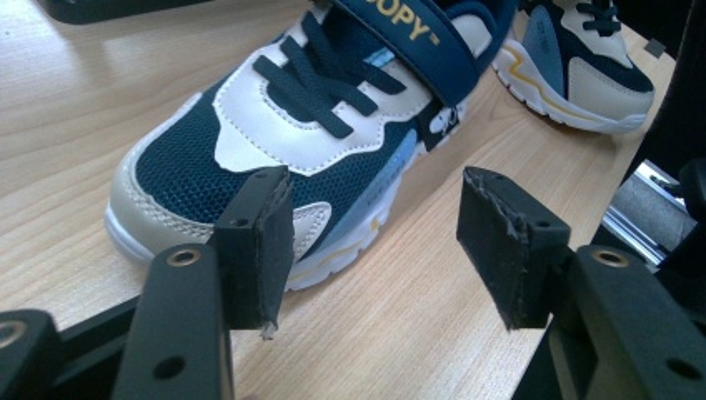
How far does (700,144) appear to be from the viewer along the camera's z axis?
1206 millimetres

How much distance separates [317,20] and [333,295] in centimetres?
11.6

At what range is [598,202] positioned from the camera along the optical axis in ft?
0.819

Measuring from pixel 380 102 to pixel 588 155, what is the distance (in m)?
0.217

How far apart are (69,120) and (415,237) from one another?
6.86 inches

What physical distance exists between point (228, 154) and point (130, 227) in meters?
0.039

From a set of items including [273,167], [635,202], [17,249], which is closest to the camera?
[273,167]

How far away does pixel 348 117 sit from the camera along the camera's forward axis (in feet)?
0.455

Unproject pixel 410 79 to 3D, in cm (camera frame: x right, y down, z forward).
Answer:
(2.4, -4.9, 14.7)

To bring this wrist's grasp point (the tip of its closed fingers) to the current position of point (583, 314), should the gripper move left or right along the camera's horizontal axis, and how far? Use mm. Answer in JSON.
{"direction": "right", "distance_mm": 37}

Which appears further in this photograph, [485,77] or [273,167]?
[485,77]

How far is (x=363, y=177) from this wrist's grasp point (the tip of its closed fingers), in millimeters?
32

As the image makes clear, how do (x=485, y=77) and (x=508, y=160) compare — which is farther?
(x=485, y=77)

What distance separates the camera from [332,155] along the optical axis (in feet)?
0.444

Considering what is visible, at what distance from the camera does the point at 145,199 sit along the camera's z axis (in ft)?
0.372

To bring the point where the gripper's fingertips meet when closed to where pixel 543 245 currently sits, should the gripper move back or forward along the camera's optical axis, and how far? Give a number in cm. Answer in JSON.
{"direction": "back", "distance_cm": 3.2}

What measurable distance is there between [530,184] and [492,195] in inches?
6.60

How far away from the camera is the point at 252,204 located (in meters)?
0.085

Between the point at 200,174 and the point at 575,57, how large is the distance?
26.8 cm

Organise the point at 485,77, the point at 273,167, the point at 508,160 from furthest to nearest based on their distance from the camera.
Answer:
the point at 485,77 → the point at 508,160 → the point at 273,167

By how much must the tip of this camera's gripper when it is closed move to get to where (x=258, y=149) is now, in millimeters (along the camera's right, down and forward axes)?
(-38, -14, 22)

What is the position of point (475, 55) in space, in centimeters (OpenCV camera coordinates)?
(5.3, -6.2, 15.5)

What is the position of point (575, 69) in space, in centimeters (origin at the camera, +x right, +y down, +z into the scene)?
(16.0, -9.4, 25.7)

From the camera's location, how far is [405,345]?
155 mm

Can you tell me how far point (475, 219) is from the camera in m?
0.101

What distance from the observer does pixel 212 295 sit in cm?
6.2
